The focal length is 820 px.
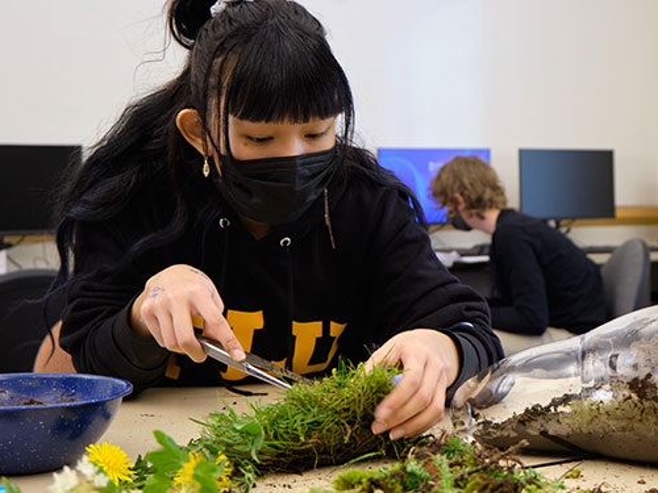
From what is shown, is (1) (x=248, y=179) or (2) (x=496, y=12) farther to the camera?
(2) (x=496, y=12)

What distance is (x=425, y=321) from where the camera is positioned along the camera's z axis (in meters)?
1.13

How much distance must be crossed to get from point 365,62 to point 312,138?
2.96m

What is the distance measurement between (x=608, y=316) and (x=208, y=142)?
7.20 ft

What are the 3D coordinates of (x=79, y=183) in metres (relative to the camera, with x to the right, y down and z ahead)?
(-0.38, -0.10, 1.27)

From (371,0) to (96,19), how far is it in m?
1.30

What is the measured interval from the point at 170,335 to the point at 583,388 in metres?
0.44

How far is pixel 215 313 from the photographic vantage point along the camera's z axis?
35.1 inches

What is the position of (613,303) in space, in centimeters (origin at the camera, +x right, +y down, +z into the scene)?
(104, 21, 294)

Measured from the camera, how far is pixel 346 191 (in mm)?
1279

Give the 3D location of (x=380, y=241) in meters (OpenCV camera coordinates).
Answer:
(0.08, -0.01, 1.26)

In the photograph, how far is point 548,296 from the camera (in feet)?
9.83

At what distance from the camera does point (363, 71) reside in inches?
155

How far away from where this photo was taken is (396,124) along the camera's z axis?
13.2 feet

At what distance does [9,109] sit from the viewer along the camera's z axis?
3.32 meters

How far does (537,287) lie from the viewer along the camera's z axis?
2.85m

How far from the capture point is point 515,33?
14.2 ft

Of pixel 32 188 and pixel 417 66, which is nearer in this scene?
pixel 32 188

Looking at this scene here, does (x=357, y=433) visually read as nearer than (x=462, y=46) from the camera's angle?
Yes

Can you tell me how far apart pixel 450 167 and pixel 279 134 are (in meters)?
2.45

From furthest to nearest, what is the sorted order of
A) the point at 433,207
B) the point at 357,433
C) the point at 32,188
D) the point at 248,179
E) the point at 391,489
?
the point at 433,207 > the point at 32,188 > the point at 248,179 > the point at 357,433 > the point at 391,489

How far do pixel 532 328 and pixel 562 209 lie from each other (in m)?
1.48

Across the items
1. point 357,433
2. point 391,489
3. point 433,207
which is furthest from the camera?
point 433,207
